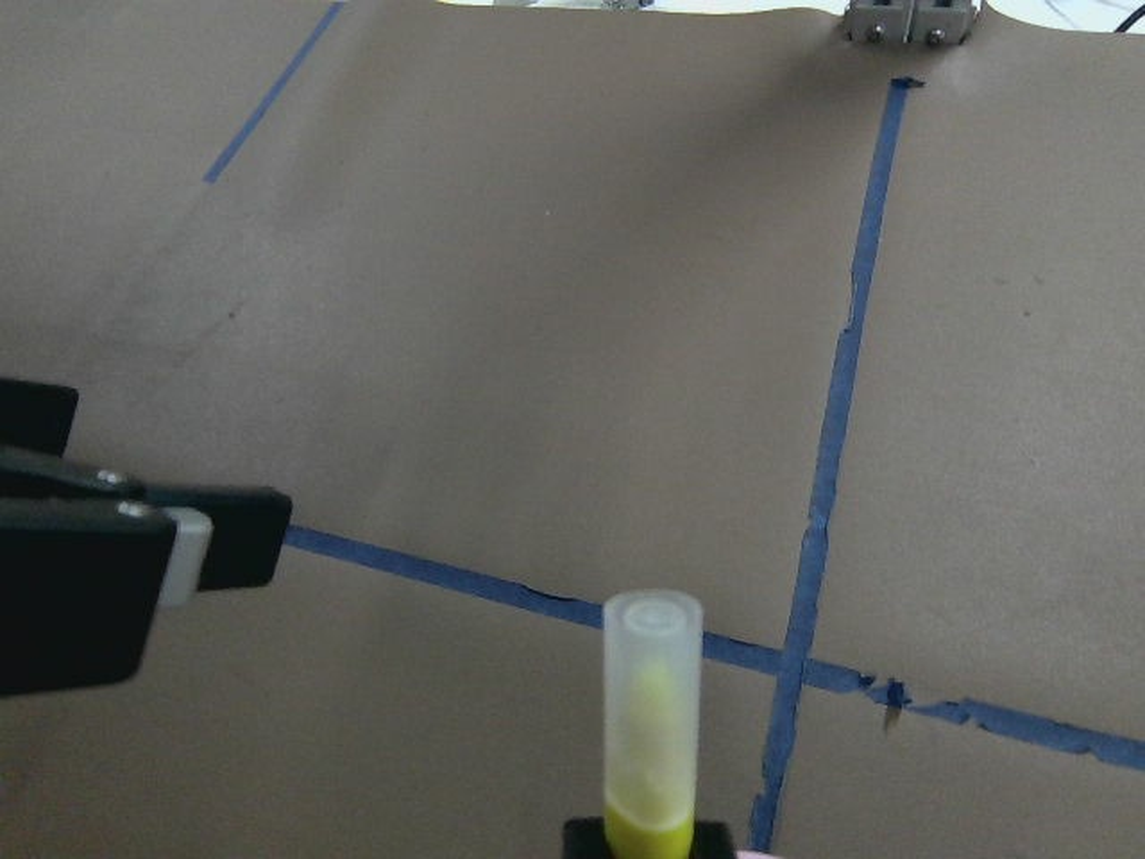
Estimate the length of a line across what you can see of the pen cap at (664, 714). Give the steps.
True span ≈ 1.7 cm
Opposite edges: (605, 714), (698, 714)
Span in the image = 698 − 605 = 93 px
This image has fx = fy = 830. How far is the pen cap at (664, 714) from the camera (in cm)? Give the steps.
Depth = focal length × true span ÷ span in the image = 830 × 1.7 ÷ 93 = 15.2 cm
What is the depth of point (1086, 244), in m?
0.389
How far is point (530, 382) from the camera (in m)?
0.398
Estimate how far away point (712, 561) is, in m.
0.336
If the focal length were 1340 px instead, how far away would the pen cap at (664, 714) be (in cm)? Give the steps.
Depth = focal length × true span ÷ span in the image = 1340 × 1.7 ÷ 93 = 24.5 cm
